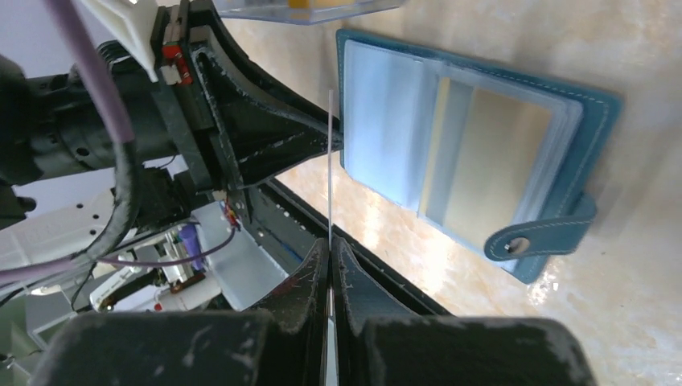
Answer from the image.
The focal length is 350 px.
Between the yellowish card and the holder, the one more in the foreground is the yellowish card.
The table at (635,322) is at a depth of 15.4 cm.
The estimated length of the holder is 15.0 cm.
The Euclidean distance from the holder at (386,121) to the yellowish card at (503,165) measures 7.3 cm.
